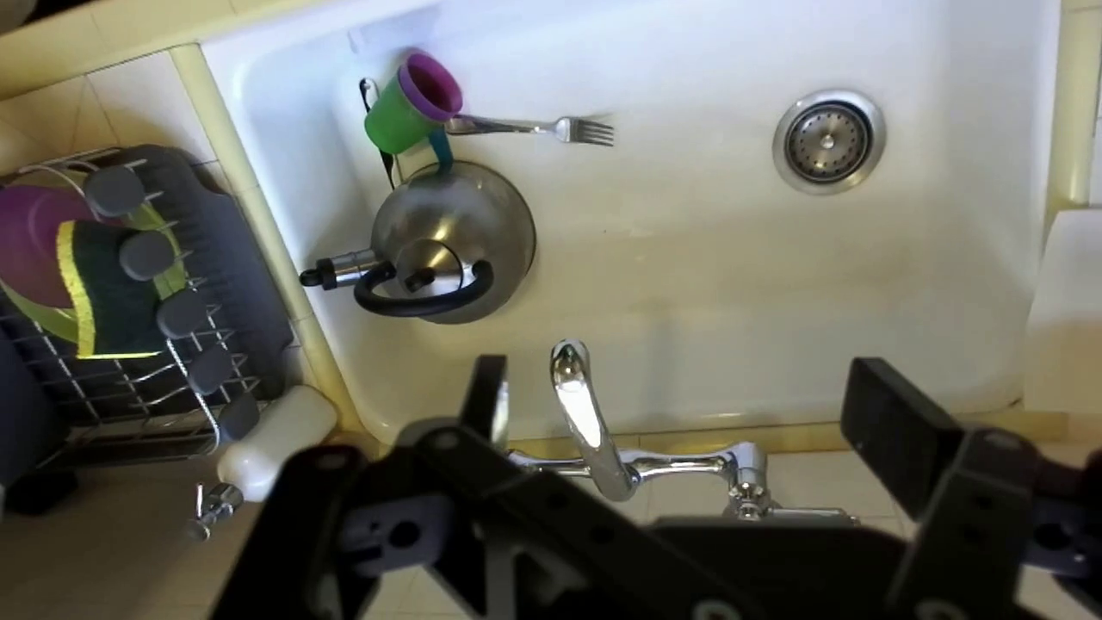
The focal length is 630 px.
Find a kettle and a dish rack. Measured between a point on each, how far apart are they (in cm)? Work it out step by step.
Kettle: pixel (449, 255), depth ≈ 69.2 cm
Dish rack: pixel (135, 414), depth ≈ 76.8 cm
Offset across the image ≈ 43.6 cm
Depth offset = 76.8 − 69.2 = 7.6 cm
Distance = √(offset across the image² + depth offset²) = √(43.6² + 7.6²) = 44.3 cm
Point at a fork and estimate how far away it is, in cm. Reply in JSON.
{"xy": [575, 130], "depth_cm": 72.2}
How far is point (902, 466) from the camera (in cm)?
13.3
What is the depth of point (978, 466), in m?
0.11
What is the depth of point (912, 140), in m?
0.65
